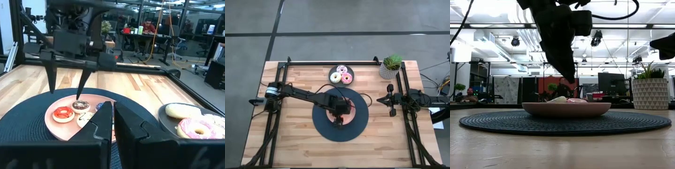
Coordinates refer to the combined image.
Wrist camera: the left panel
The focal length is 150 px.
Query: Estimate how far the dark grey plate near x=163, y=117 lies from pixel x=48, y=72 in the physical scene.
Options: 0.171 meters | 0.544 meters | 0.970 meters | 0.305 meters
Result: 0.305 meters
Query: Is the dark grey plate near x=163, y=117 out past 0.19 meters from the camera?
Options: Yes | No
Result: Yes
Query: Compare pixel x=150, y=96 with pixel x=188, y=79: which one is closer to the camera?
Options: pixel x=150, y=96 | pixel x=188, y=79
Result: pixel x=150, y=96
Query: How far is pixel x=220, y=65 from where the picture was taken?
Options: 1.680 meters | 3.088 meters | 0.497 meters | 0.914 meters
Result: 3.088 meters
